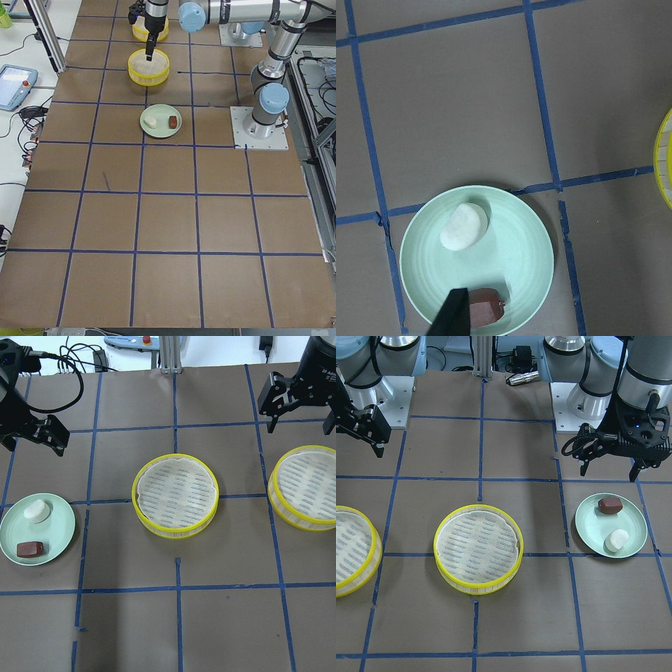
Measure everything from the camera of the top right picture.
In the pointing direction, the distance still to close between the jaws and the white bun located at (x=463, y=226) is 25 centimetres.
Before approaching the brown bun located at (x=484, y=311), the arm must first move 9 centimetres left and 14 centimetres down.
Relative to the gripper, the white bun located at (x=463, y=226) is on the left.
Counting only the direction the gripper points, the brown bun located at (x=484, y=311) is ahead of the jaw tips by 24 centimetres.
